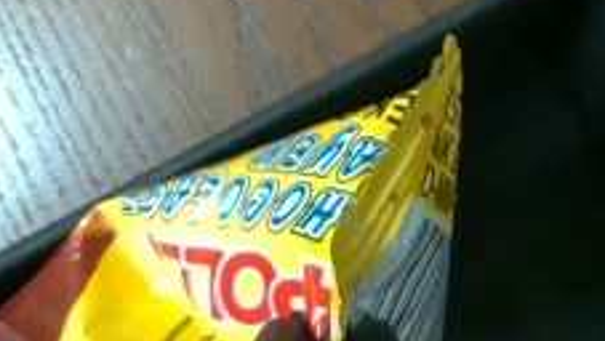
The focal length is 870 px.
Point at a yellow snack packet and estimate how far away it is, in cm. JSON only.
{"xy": [299, 230], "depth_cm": 9.0}
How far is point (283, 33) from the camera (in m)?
0.192
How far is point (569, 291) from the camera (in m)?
0.180
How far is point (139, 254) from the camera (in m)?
0.106
